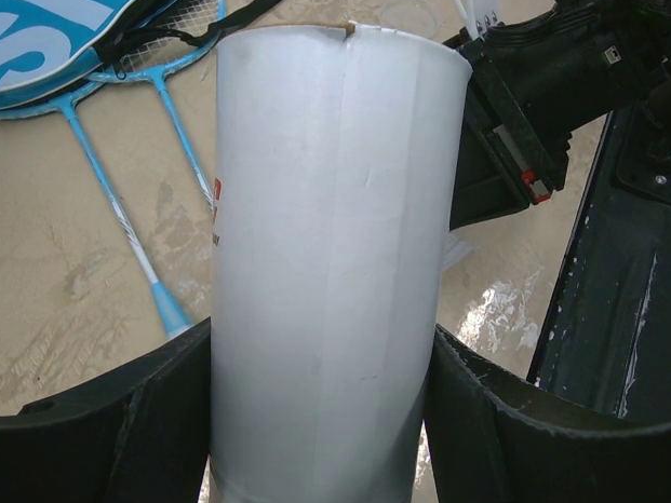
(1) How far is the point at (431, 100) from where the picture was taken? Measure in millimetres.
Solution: 90
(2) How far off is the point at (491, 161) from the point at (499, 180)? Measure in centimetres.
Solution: 1.4
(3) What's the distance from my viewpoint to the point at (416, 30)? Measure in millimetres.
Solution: 447
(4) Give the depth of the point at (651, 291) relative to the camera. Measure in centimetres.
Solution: 33.3
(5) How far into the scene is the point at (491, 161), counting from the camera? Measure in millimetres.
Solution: 228
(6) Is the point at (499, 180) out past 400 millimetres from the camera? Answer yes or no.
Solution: no
